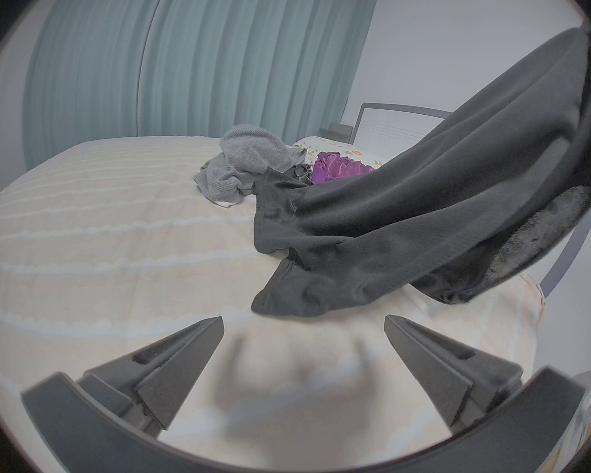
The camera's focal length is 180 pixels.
From the viewpoint of this photo, point (314, 350) is thirteen centimetres away.
The real-world distance between point (249, 199) and point (410, 298) is approximately thirty-one centimetres.
Of point (199, 170) and point (244, 246), the one with the larger depth is point (199, 170).
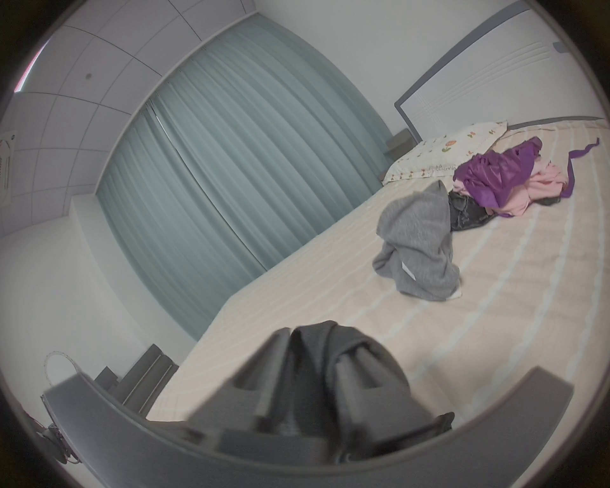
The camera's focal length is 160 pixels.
From the viewpoint of this photo, point (261, 107) is one hundred sixteen centimetres away.
The real-world distance between point (322, 186) and point (155, 207) is approximately one hundred seventy-eight centimetres.
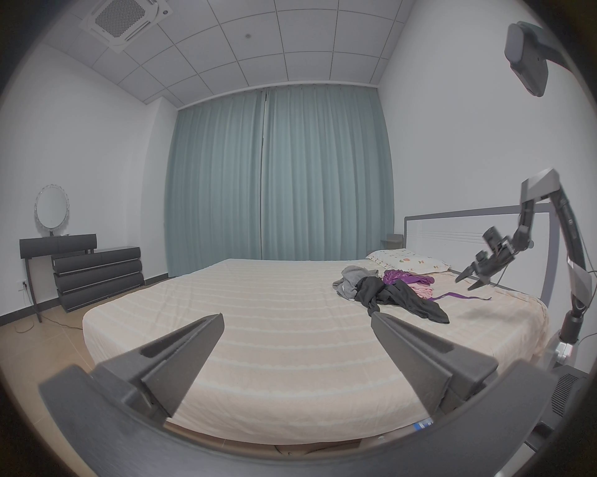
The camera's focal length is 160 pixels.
From the viewpoint of this photo, point (207, 182) is one hundred ninety-nine centimetres away.
The real-world distance between point (207, 182) and point (444, 257) is approximately two hundred seventy-five centimetres.
